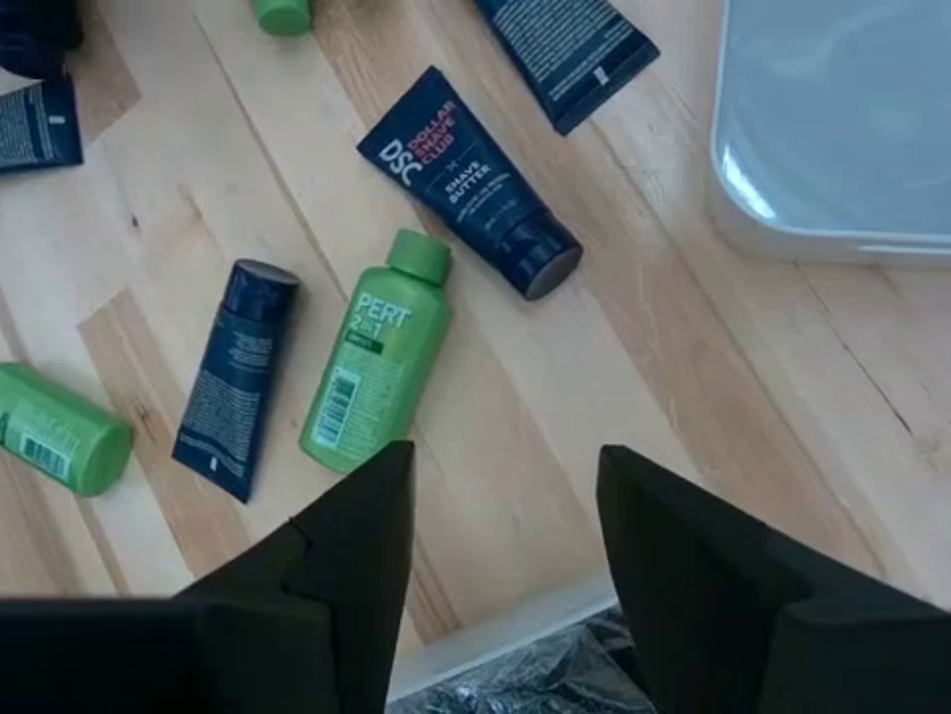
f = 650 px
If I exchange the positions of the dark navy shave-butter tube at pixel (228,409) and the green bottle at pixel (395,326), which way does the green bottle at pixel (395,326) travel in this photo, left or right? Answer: Left.
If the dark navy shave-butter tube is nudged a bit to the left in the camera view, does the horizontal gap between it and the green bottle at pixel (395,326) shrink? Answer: No.
